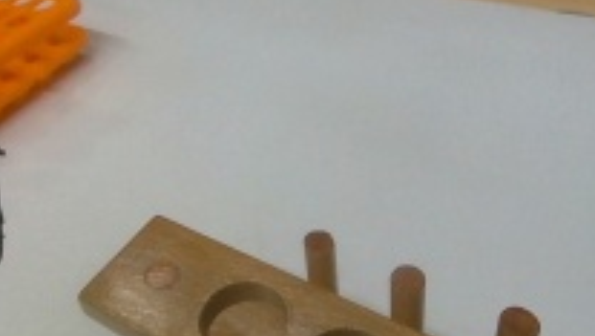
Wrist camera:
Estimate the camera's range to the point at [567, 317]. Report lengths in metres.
0.252 meters
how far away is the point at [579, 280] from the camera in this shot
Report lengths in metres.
0.263 meters
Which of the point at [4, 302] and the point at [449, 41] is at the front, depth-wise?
the point at [4, 302]
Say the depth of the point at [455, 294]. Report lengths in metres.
0.264 meters
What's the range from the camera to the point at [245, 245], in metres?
0.291 meters
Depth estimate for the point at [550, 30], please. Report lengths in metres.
0.390 meters
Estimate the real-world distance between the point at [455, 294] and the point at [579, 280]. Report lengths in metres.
0.048 meters
